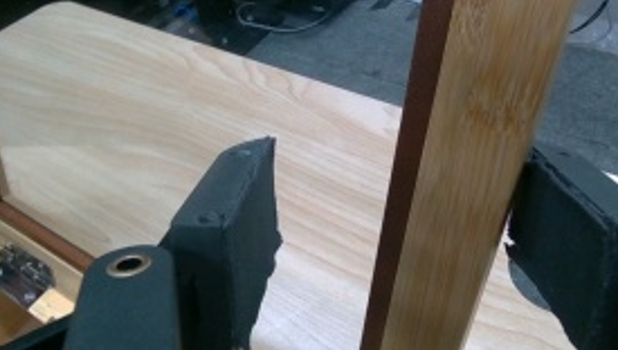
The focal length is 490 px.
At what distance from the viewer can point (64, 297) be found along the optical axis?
21.5cm

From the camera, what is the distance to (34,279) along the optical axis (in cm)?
22.3

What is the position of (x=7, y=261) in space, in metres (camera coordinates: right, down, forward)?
(-0.133, 0.038, 0.232)

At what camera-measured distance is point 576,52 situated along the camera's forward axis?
1.373 meters

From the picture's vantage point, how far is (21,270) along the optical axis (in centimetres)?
22.8

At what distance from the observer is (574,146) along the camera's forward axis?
115.6 cm

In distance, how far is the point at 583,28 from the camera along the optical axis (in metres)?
1.440

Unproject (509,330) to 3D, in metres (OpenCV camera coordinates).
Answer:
(0.104, 0.081, 0.250)

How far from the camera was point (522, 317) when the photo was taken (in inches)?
9.96

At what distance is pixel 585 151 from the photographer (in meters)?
1.142

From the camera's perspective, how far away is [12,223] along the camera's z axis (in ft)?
0.744
